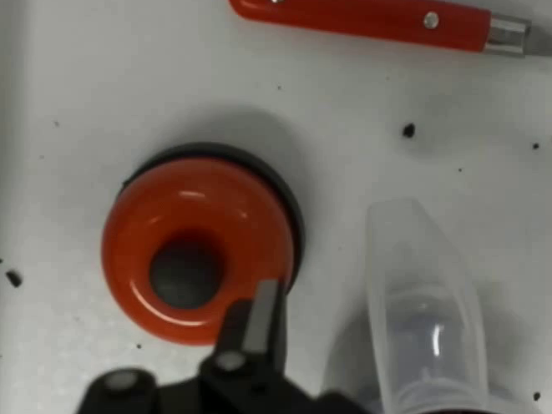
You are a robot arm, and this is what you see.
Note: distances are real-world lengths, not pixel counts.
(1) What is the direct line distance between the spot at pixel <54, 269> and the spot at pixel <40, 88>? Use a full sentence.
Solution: The direct distance between the spot at pixel <54, 269> and the spot at pixel <40, 88> works out to 6.6 centimetres.
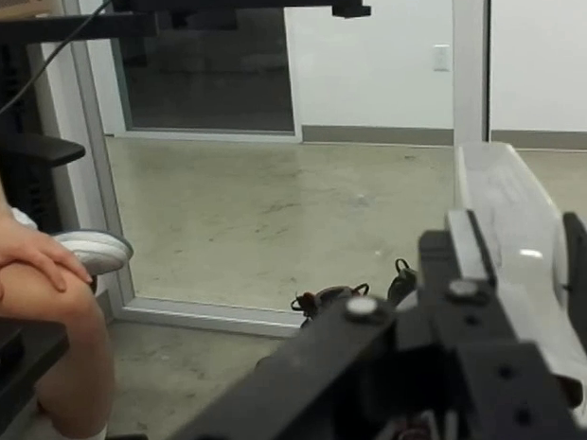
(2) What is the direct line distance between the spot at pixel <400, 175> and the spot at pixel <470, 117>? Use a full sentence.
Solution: The direct distance between the spot at pixel <400, 175> and the spot at pixel <470, 117> works out to 150.2 centimetres.
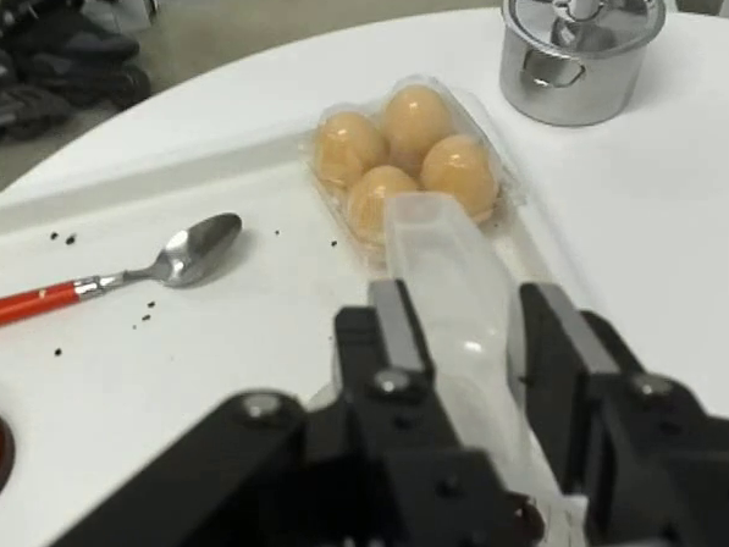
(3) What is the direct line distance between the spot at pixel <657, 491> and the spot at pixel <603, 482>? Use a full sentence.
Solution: The direct distance between the spot at pixel <657, 491> and the spot at pixel <603, 482> works out to 2.6 centimetres.
